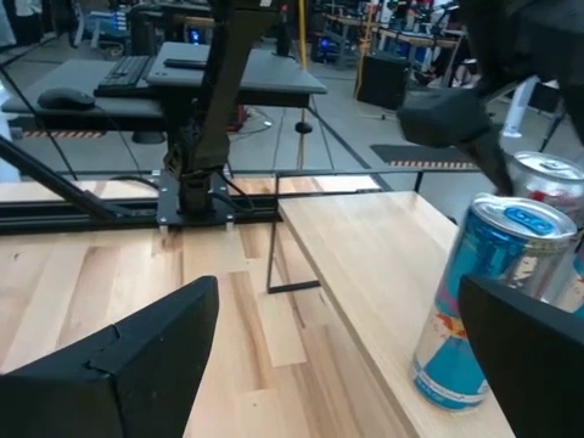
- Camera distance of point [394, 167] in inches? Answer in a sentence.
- It's roughly 121.9 inches from the lens.
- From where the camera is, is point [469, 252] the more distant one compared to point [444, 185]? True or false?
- false
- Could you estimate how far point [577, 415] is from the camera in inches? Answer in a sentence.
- I'd say 2.6 inches.
